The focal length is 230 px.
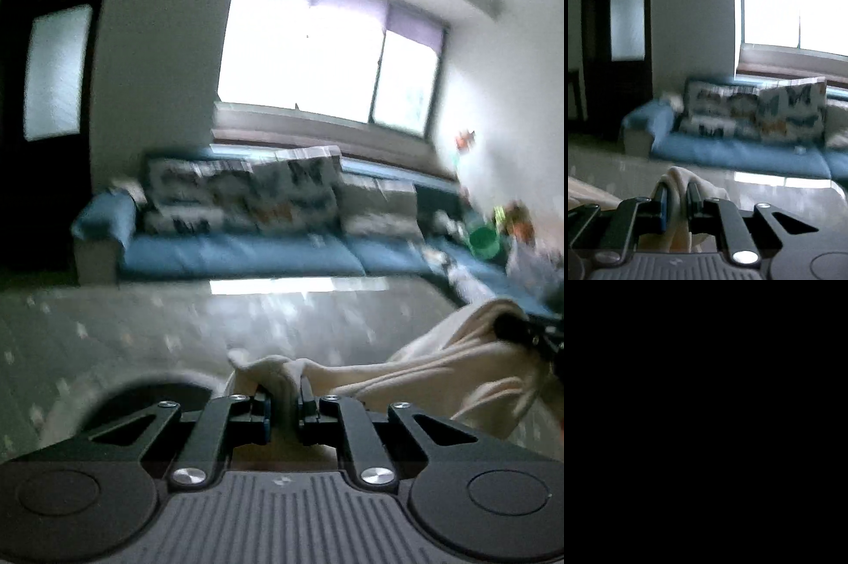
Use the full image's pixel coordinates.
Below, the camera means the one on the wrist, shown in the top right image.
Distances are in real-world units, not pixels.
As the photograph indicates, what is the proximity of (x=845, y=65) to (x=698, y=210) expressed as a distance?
2776mm

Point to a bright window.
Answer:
(814, 8)

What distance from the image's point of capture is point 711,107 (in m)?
1.840

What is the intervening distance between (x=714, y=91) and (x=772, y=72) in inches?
26.95

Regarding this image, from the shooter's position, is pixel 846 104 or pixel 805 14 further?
pixel 805 14

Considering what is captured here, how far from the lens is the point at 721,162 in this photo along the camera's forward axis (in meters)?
1.376

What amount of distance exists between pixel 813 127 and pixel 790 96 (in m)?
0.310

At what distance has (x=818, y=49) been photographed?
2.351 metres

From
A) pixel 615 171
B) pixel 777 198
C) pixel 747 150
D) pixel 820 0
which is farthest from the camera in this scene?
pixel 820 0

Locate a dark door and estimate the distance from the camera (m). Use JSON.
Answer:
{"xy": [619, 40], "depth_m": 2.446}

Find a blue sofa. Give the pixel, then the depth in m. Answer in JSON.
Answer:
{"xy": [739, 153], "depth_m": 1.488}

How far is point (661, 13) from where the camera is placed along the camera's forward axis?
189.6 cm

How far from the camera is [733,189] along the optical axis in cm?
57.7

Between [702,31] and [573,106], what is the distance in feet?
5.791

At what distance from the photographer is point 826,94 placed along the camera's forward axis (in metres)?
1.757

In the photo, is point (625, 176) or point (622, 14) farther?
point (622, 14)

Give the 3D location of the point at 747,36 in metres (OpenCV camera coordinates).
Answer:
(0.484, -1.194, 2.490)

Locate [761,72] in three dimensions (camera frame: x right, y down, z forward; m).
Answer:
(0.524, -0.639, 2.126)

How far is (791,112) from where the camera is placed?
1725 millimetres

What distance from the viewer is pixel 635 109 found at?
2430mm
